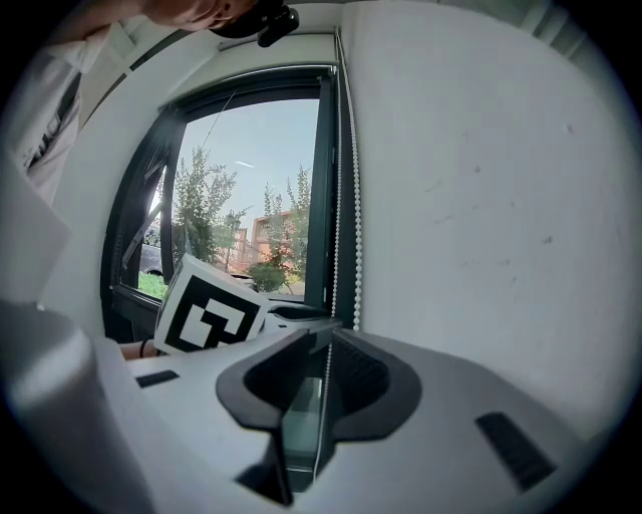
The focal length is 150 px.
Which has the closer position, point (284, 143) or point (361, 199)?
point (361, 199)

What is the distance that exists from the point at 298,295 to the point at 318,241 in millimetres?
283

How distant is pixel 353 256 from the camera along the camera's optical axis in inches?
8.31

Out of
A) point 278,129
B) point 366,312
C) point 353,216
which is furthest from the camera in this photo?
point 278,129

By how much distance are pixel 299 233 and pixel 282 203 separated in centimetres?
11.1

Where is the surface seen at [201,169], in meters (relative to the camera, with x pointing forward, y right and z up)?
(0.452, -0.470, 0.329)

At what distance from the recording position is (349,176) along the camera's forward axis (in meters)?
0.230

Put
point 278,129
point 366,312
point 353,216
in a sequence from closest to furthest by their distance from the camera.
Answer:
point 366,312, point 353,216, point 278,129

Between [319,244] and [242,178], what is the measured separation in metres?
0.416

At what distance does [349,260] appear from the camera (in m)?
0.211

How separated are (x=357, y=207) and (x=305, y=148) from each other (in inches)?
14.54

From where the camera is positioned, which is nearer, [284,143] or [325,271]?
[325,271]

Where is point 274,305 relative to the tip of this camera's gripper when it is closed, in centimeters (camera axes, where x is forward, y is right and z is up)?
(8.6, -5.7, -1.7)

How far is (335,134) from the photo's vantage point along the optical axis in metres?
0.282

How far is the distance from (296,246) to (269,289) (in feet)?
0.566

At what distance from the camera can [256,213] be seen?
0.462 meters

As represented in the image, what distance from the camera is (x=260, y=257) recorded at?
0.473m

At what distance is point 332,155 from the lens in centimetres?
28.1

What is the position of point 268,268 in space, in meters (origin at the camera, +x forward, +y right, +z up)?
(0.475, -0.174, -0.048)

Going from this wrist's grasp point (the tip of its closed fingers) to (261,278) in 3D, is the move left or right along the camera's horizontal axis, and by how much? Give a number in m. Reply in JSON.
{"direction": "left", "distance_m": 0.194}

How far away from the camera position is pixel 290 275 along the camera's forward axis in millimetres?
474

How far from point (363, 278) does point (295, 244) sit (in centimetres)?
30.7

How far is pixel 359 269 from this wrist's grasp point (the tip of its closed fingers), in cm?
12.0

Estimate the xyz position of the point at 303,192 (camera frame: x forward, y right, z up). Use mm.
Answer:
(452, -58, 192)

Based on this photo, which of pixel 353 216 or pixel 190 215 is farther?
pixel 190 215

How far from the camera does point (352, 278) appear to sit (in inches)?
8.15
